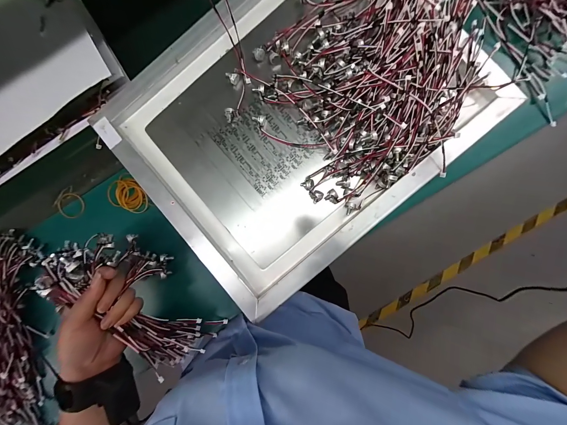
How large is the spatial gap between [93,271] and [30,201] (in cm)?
26.4

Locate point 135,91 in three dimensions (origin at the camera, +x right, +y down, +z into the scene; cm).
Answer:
(-23.3, -19.1, 38.3)

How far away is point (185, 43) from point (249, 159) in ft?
0.671

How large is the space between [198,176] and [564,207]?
1.470 meters

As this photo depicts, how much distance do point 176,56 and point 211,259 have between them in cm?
32.1

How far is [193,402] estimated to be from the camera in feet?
0.740

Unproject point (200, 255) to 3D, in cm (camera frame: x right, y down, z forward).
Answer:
(-12.7, 6.5, 37.1)

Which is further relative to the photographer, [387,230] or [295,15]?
[387,230]

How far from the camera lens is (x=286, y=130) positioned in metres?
0.392

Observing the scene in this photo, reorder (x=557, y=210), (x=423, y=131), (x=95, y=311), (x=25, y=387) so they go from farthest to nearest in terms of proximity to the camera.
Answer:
(x=557, y=210) > (x=25, y=387) > (x=423, y=131) > (x=95, y=311)

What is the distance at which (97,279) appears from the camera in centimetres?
29.1

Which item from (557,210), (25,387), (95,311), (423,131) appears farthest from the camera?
(557,210)

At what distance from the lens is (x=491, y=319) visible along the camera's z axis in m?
0.921

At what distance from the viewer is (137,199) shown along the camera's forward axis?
0.396 meters

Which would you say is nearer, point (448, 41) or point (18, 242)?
point (448, 41)

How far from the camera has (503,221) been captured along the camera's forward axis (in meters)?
1.046

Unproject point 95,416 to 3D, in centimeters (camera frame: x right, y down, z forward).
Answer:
(-22.2, 24.0, 28.8)

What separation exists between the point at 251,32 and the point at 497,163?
1.149 meters

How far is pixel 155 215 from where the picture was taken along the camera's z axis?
392mm

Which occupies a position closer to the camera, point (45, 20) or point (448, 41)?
point (448, 41)

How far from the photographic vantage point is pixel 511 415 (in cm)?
26.9

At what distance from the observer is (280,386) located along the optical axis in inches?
8.85

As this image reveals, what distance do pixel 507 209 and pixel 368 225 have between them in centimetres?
107.2
